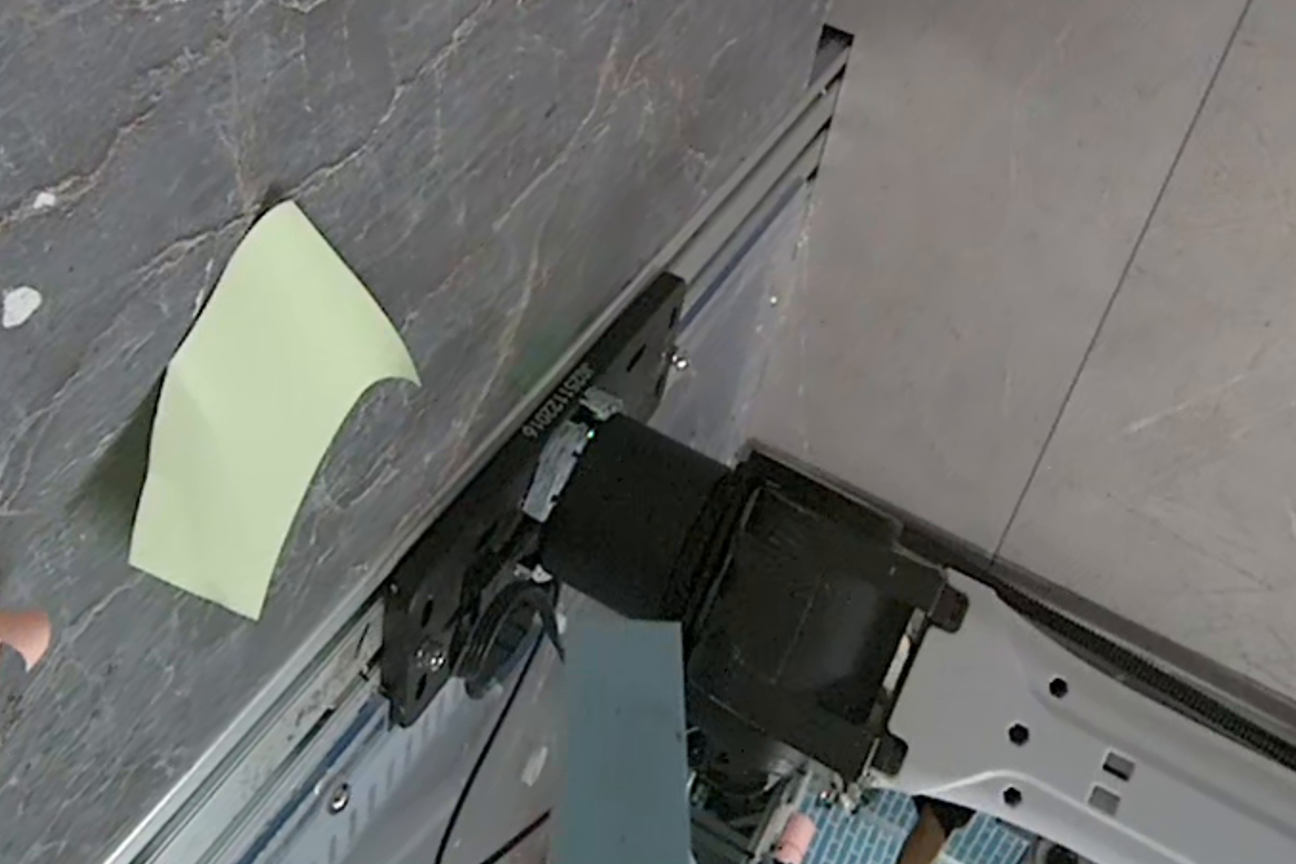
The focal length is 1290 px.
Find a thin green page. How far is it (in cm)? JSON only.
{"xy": [291, 346], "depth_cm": 28.4}
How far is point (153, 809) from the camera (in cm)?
31.3
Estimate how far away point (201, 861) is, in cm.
34.8
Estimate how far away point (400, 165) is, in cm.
30.0
